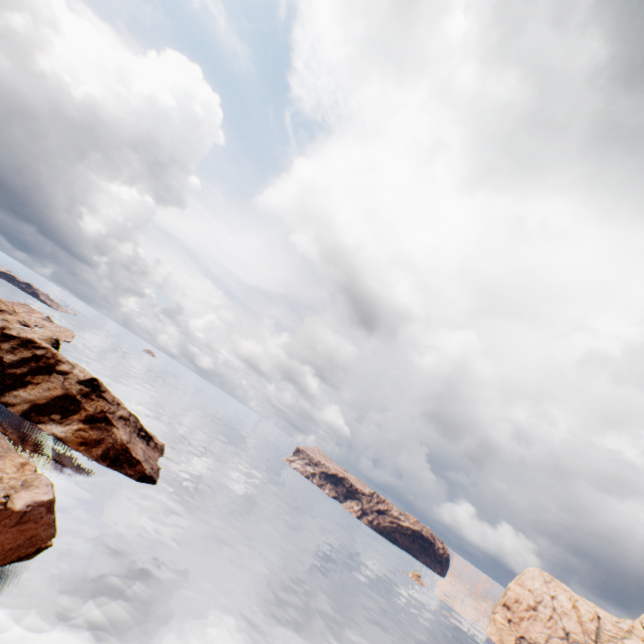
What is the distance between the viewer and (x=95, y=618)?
2808 cm

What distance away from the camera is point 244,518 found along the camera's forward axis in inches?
2741

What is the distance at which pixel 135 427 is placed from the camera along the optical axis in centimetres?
6412

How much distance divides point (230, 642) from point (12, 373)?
5237 centimetres

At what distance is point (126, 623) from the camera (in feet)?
96.8

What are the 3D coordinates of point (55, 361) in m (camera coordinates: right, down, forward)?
(-47.24, 7.06, 57.16)

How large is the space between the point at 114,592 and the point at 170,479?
34.9 metres

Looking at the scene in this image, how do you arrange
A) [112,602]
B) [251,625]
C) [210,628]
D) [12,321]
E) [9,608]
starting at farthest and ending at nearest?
[12,321], [251,625], [210,628], [112,602], [9,608]

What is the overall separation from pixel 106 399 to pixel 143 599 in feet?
119

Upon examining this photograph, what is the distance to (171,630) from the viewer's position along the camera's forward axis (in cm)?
3178

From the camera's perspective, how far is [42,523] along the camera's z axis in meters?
25.3

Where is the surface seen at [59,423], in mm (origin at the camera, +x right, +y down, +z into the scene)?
(-43705, 16861, 53688)

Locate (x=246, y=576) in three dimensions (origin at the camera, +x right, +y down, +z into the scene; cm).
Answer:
(-1162, 3886, 4925)

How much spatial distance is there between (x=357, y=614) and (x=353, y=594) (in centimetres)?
837

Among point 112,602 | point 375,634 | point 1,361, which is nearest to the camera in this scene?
point 112,602

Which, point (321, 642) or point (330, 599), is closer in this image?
point (321, 642)

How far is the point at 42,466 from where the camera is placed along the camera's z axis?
43.1 metres

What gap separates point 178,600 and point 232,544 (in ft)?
69.3

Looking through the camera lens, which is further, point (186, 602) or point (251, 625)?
point (251, 625)

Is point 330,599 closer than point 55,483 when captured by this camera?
No

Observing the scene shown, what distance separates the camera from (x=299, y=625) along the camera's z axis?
151 ft

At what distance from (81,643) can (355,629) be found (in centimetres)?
4722

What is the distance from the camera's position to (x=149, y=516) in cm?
4784
